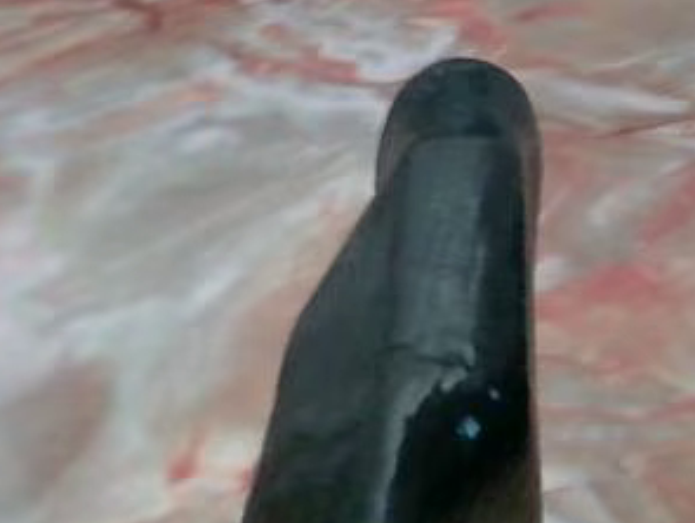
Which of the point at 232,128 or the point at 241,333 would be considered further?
the point at 232,128

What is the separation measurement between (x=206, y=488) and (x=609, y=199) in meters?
0.185

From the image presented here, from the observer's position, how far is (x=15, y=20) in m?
0.669

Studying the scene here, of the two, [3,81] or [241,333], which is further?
[3,81]

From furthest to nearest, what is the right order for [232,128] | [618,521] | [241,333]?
[232,128] > [241,333] > [618,521]

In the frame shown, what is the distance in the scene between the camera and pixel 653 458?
261mm

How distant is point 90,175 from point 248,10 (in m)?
0.213

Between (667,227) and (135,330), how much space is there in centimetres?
19.4

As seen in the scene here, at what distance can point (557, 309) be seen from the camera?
0.319 metres

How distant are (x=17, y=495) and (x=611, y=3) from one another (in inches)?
16.46

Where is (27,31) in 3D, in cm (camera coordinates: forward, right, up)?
(64.1, -20.5, 15.0)

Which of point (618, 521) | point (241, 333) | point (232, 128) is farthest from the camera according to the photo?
point (232, 128)

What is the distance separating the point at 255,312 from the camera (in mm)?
347

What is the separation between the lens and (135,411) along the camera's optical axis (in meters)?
0.315

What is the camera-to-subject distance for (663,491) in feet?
0.827

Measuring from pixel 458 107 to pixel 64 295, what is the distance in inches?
12.26

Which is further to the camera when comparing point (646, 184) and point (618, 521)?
point (646, 184)

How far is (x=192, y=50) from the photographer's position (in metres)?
0.571

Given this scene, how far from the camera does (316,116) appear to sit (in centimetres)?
47.2

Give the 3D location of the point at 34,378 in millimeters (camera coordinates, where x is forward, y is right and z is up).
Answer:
(339, -100, -36)

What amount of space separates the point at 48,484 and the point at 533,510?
24.7 cm

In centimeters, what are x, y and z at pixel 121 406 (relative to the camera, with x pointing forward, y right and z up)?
(31.9, -6.8, -4.3)

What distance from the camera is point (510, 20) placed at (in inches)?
21.55
